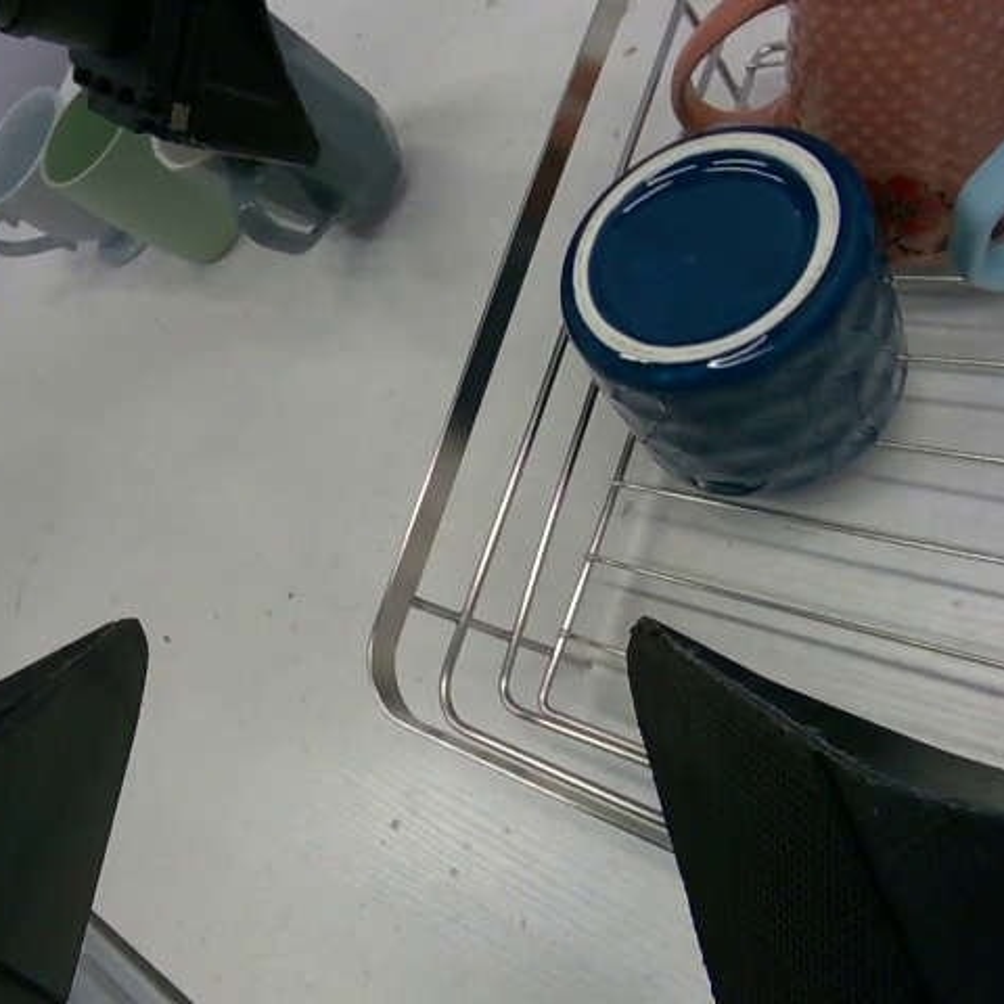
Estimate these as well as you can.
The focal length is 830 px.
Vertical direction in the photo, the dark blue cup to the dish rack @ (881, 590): down.
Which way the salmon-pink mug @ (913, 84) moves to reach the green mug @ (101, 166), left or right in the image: left.
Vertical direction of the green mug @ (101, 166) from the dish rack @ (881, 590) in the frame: up
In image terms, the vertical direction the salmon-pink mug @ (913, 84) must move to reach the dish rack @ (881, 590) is down.
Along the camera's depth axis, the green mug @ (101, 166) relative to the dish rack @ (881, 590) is farther.
